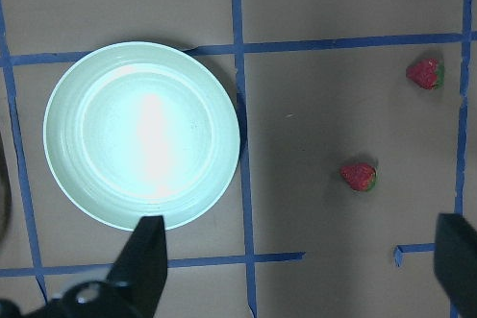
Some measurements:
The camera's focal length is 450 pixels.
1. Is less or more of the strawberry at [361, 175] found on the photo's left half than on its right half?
less
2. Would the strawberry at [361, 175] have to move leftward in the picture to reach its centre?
yes
